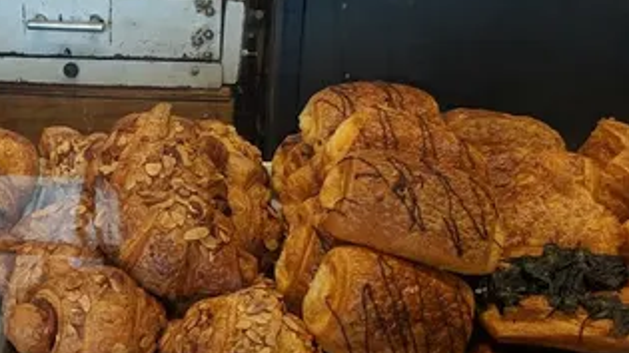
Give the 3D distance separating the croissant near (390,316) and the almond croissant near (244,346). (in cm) Around 9.3 centimeters.
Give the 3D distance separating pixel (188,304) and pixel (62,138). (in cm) Around 17.6 centimeters.
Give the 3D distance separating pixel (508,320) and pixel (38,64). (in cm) Around 39.2 centimeters.
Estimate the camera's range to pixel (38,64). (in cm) Around 123.6 centimeters.
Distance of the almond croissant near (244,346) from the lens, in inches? Around 42.1 inches.
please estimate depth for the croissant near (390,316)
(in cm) Around 105.4 centimeters.
